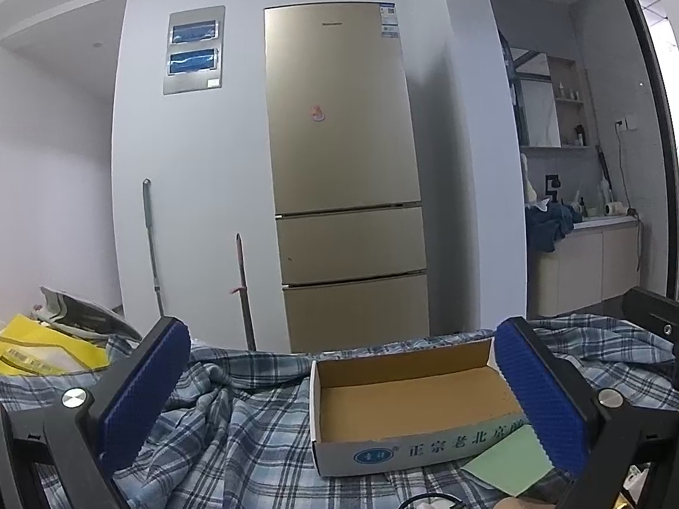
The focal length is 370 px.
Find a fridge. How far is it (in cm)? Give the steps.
Pixel: (338, 101)
Opposite edges: (273, 182), (416, 167)
Apparent size = √((416 − 273)² + (182 − 167)²) = 144 px
Real size ≈ 51.3 cm
Depth = focal length × real size ÷ apparent size = 370 × 51.3 ÷ 144 = 131.8 cm
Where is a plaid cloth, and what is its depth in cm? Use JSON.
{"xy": [239, 460], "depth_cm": 25.5}
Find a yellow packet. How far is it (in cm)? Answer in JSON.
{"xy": [49, 347], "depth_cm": 35.8}
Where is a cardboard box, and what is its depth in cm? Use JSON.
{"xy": [427, 406], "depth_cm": 35.6}
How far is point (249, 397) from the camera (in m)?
0.410
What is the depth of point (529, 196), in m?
1.466
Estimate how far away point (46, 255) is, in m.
2.321
